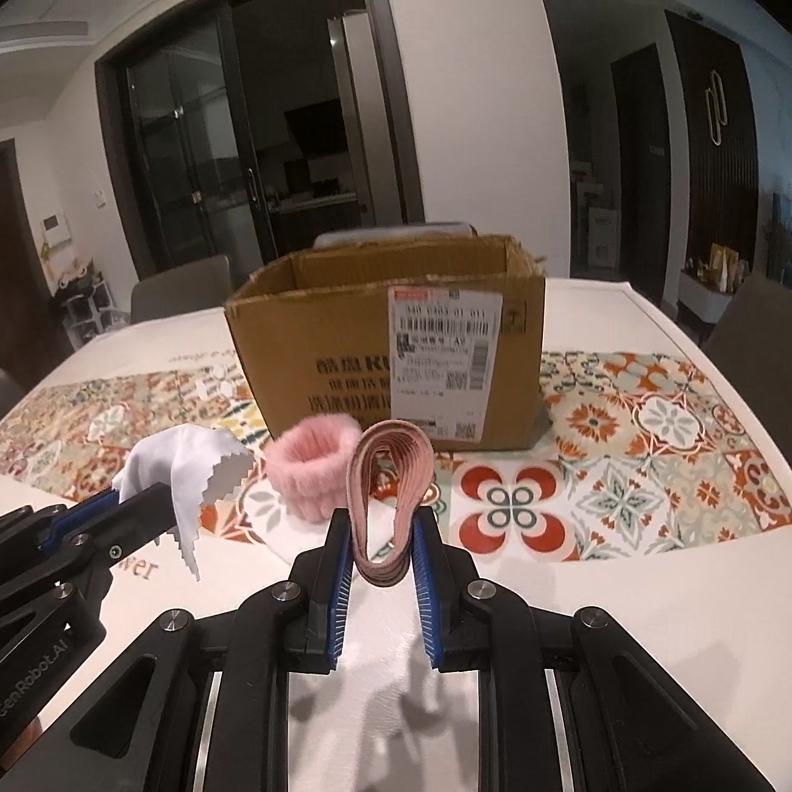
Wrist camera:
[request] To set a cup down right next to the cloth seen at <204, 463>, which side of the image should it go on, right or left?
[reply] Left
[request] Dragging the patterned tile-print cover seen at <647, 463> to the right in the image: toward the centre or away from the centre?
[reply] Away from the centre
